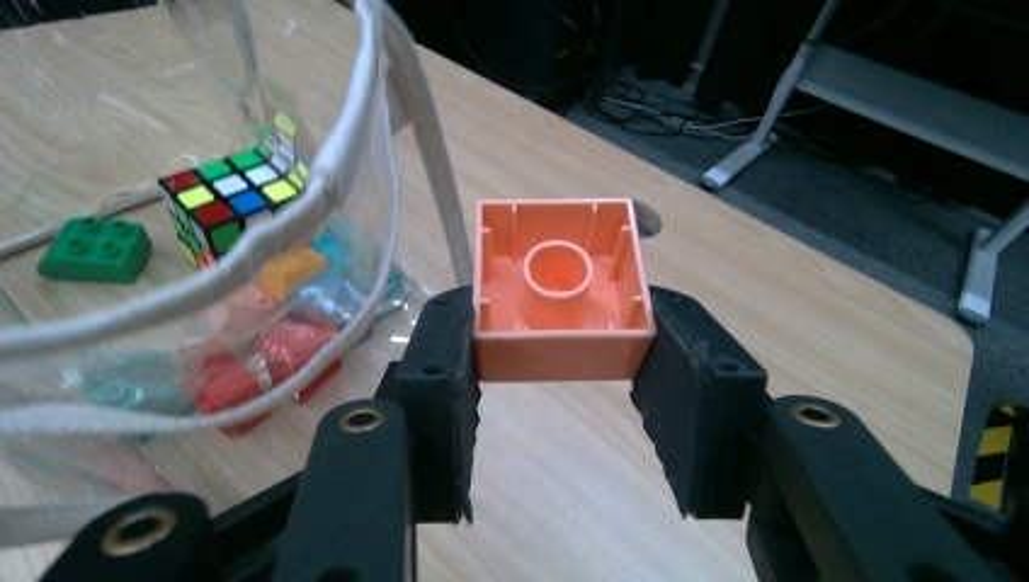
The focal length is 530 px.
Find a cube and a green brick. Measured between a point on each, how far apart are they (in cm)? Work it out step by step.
Cube: pixel (229, 204), depth ≈ 27.8 cm
Green brick: pixel (95, 248), depth ≈ 29.3 cm
Gap across the image ≈ 8.6 cm
Depth gap = 29.3 - 27.8 = 1.5 cm
Distance = √(gap across the image² + depth gap²) = √(8.6² + 1.5²) = 8.7 cm
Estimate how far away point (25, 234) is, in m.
0.321
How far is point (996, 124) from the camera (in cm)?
147.6
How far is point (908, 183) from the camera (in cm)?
185.8
